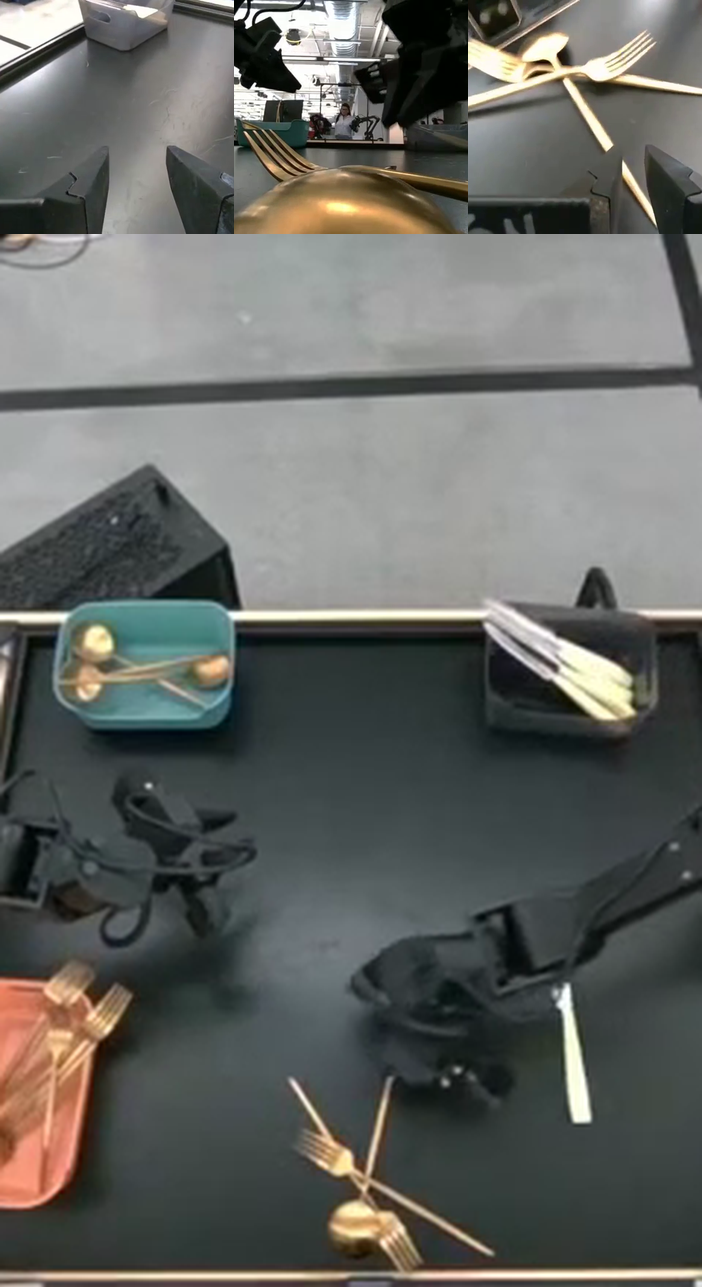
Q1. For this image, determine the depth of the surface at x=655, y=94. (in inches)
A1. 7.0 in.

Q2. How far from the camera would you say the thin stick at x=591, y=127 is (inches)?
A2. 6.8 in.

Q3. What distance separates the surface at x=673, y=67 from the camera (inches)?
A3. 7.8 in.

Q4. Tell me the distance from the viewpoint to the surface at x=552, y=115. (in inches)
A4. 7.2 in.

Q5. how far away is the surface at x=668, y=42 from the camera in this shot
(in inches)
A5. 8.5 in.

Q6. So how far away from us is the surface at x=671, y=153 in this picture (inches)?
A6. 6.1 in.

